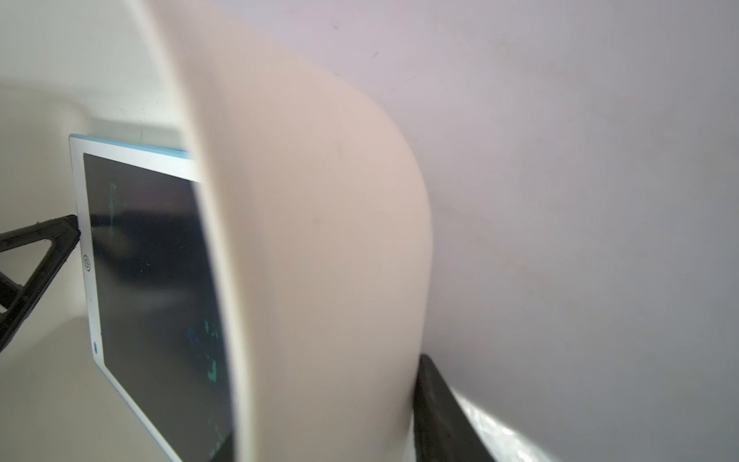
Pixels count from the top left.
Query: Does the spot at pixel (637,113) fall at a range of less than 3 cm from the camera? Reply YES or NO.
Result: NO
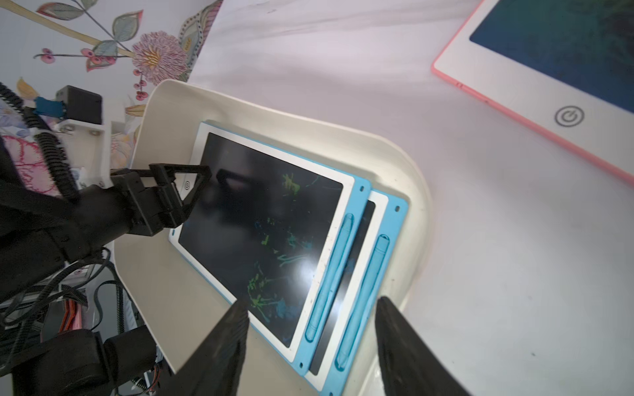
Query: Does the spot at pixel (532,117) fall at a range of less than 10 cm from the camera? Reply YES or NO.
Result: NO
